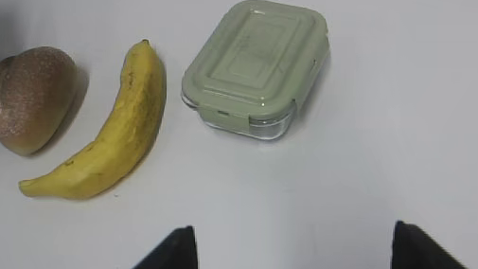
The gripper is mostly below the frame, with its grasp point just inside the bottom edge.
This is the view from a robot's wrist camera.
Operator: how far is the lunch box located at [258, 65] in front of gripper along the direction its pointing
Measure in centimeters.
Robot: 29.7 cm
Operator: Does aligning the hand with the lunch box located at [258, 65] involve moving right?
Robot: no
